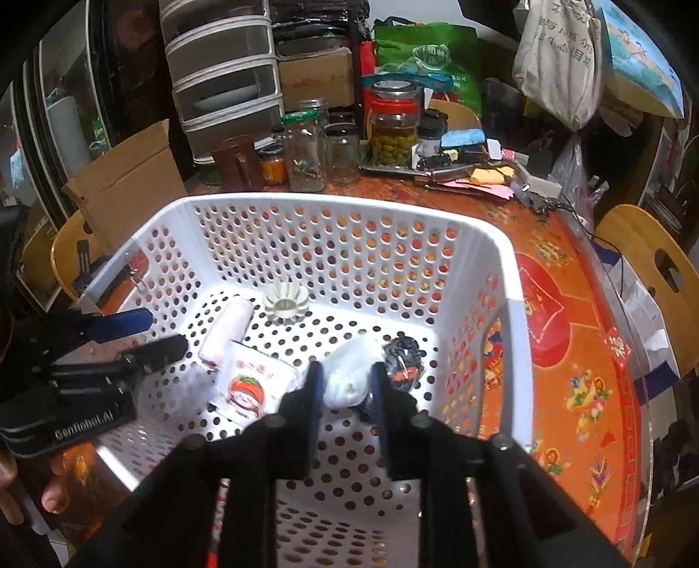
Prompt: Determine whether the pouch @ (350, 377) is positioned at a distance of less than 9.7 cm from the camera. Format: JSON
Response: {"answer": false}

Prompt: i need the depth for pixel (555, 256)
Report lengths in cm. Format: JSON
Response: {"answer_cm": 31.1}

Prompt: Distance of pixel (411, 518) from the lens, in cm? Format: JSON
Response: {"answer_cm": 13.8}

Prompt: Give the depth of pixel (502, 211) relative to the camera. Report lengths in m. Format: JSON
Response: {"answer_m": 0.386}

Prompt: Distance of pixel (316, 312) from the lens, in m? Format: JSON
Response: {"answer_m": 0.262}

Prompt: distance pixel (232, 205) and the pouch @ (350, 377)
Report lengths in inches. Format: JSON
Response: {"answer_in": 6.9}

